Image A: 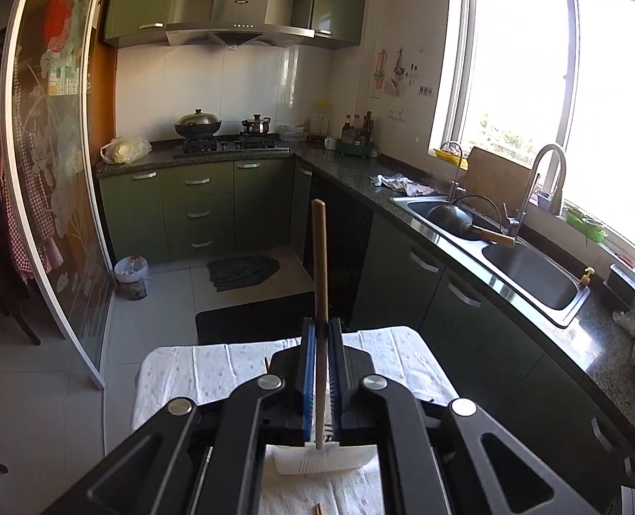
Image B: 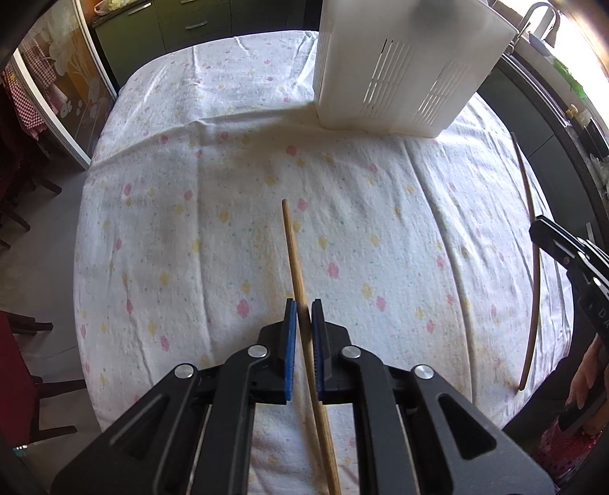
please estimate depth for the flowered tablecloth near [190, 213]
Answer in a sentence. I'd say 0.15 metres.
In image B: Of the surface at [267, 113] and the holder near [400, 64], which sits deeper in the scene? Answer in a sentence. It's the surface at [267, 113].
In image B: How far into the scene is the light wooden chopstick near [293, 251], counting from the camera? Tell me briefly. Maybe 0.14 metres.
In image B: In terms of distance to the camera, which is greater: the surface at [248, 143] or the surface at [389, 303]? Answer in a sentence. That would be the surface at [248, 143].
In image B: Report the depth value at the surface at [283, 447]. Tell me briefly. 0.11 metres.
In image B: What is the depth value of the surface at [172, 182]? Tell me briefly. 0.16 metres.
